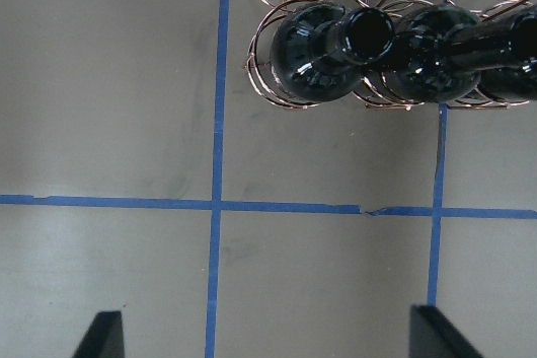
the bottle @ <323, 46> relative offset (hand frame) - 1.9 inches to the right; 4.3 inches up; 6.0 inches forward
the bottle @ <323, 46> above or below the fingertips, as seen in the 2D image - above
